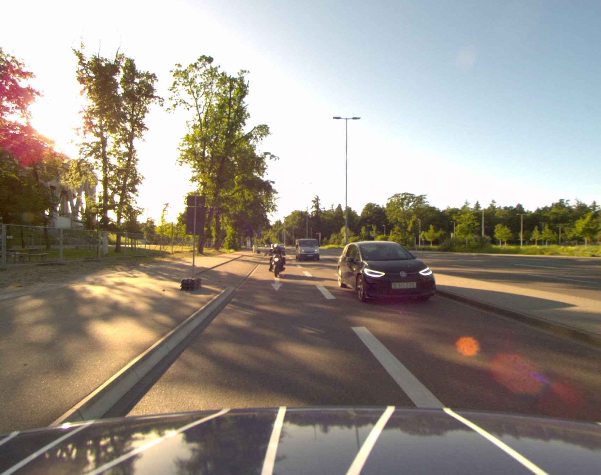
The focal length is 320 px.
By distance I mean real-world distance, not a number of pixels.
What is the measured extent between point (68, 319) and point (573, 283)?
50.9ft

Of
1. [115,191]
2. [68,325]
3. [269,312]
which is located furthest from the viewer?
[115,191]

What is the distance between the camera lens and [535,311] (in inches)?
266

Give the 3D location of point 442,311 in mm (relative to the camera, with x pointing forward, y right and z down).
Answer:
(7569, 3275, 1726)

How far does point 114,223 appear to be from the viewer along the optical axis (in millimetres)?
28369

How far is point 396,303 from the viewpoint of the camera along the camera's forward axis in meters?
8.49

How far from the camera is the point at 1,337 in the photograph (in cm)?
493

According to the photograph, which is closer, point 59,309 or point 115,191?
point 59,309

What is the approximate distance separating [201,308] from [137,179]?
25.2 metres

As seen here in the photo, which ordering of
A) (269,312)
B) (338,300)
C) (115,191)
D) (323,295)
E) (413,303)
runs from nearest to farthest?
1. (269,312)
2. (413,303)
3. (338,300)
4. (323,295)
5. (115,191)

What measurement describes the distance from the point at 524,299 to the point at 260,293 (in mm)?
7375

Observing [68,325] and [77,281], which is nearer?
[68,325]

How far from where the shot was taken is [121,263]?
19496 mm

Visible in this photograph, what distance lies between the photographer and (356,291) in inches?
347

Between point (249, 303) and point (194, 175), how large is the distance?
32581 millimetres

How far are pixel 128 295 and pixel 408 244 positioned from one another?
2310 inches

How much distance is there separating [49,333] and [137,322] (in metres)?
1.41

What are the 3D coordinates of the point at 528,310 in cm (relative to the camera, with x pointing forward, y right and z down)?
(681, 467, 152)

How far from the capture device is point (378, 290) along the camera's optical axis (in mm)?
7769

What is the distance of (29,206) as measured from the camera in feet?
76.4

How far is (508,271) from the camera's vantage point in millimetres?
16234

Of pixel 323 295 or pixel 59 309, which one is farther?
pixel 323 295

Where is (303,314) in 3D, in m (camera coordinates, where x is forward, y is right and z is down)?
(7.63, 0.06, 1.84)
